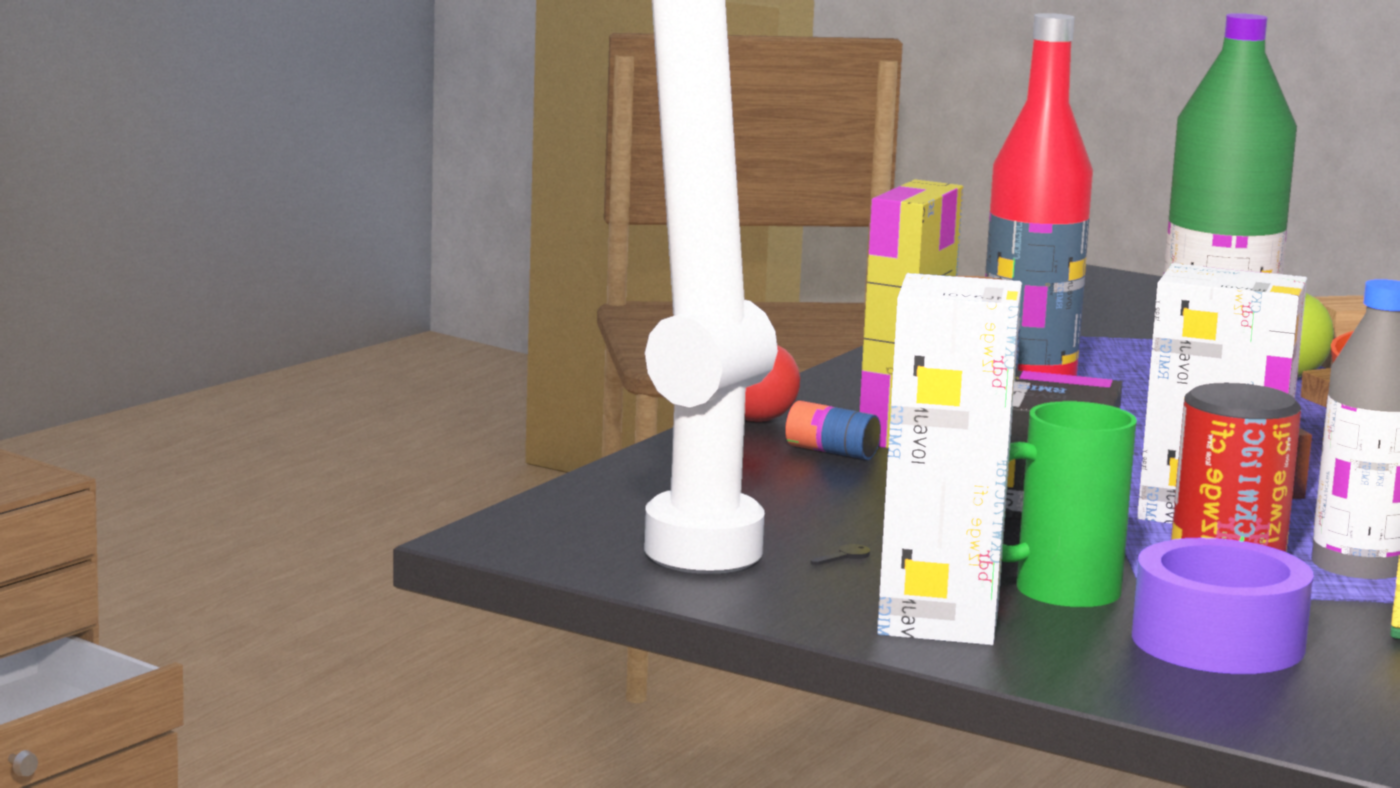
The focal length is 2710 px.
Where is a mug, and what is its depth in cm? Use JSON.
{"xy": [1074, 503], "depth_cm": 165.3}
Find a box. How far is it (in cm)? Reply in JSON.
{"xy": [948, 457], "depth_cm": 157.3}
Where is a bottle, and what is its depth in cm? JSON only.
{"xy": [1044, 207], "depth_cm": 203.4}
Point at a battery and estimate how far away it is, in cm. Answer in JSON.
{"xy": [833, 430], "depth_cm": 194.6}
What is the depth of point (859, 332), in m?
3.820
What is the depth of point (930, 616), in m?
1.600
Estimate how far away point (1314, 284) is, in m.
4.365
